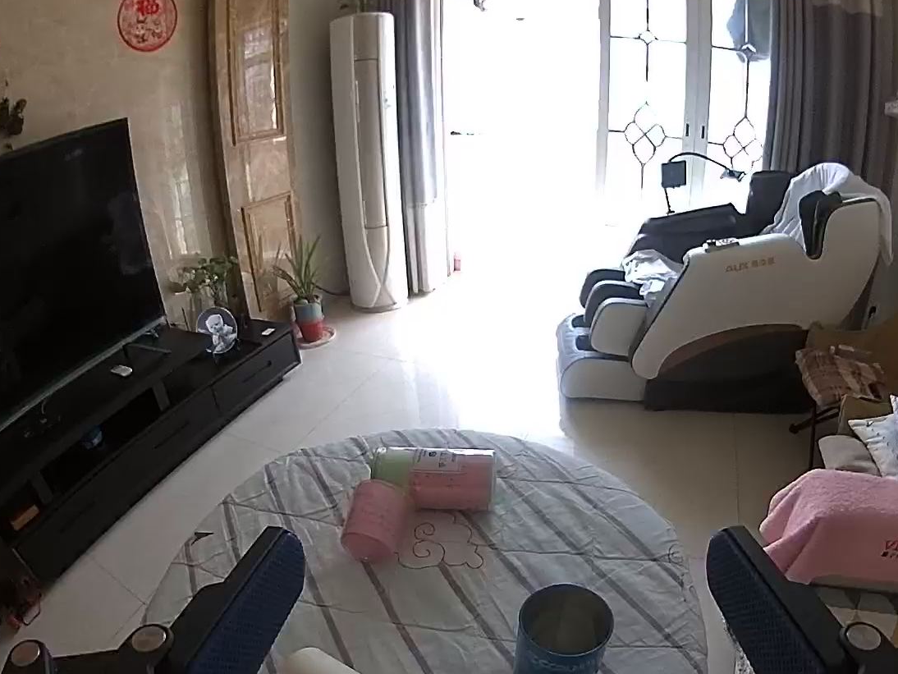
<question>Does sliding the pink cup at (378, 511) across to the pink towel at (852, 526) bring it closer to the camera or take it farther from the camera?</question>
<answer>farther</answer>
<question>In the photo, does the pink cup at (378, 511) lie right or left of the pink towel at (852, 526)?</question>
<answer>left</answer>
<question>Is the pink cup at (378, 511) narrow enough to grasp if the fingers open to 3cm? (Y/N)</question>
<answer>N</answer>
